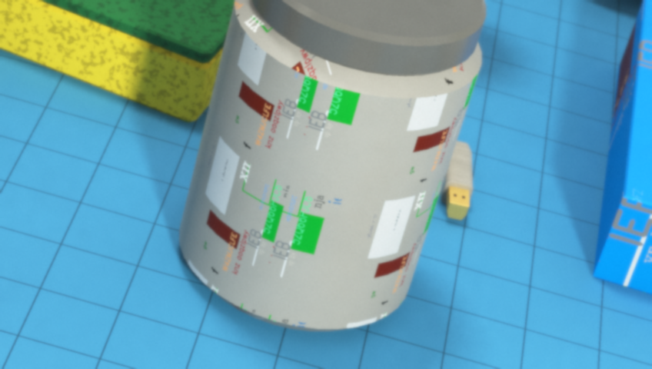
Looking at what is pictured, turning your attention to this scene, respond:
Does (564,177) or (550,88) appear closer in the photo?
(564,177)

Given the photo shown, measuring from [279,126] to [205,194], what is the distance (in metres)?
0.051

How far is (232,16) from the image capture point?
705 mm

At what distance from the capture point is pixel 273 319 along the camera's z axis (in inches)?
28.57

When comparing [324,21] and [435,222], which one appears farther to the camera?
[435,222]

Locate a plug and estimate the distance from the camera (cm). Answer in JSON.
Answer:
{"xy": [458, 182], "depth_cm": 82.1}

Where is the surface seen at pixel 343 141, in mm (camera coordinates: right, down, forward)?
(6, -14, 685)

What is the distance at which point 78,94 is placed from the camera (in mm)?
830

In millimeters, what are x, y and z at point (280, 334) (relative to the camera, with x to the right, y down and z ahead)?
(-16, 53, 731)

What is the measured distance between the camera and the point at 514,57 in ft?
3.097

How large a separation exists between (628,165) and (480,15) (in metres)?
0.137

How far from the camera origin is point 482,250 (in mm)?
805

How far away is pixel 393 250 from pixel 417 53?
8.1cm

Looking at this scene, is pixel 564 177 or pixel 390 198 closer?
pixel 390 198

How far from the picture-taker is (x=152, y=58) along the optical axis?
2.692 ft

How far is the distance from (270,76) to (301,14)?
25 mm

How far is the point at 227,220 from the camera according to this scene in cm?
71.7

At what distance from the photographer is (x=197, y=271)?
0.737m
